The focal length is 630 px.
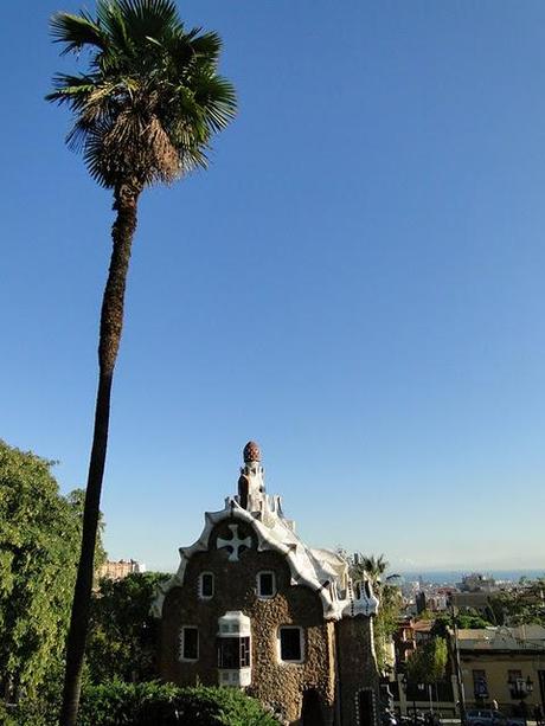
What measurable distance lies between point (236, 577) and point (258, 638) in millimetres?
2460

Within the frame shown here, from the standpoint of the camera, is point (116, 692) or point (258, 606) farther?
point (258, 606)

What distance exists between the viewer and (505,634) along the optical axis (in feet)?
130

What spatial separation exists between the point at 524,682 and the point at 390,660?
14.4 metres

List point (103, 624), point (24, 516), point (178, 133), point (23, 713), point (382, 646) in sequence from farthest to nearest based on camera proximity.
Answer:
point (382, 646), point (103, 624), point (24, 516), point (23, 713), point (178, 133)

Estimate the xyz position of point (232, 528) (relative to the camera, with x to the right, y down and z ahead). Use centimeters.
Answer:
(-164, 685, 2592)

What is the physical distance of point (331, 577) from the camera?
26625 mm

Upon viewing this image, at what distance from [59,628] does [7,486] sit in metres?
5.36

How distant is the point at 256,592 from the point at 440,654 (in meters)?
26.3

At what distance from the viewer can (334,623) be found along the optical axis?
25016mm

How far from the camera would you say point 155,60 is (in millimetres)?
12188

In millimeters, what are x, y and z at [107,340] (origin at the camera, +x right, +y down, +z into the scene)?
(-3029, -413, 11500)

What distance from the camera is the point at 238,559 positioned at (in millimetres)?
25438

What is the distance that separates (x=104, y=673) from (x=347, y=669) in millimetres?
10243

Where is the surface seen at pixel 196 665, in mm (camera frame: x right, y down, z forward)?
(-3042, 12028, 24984)

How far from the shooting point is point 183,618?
25812mm

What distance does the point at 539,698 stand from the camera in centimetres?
3594

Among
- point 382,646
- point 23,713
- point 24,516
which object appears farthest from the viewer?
point 382,646

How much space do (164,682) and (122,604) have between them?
415 centimetres

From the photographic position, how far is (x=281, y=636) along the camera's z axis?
80.2 feet

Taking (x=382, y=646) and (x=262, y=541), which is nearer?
(x=262, y=541)

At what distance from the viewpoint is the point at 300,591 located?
80.6 feet

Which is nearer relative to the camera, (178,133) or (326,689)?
(178,133)
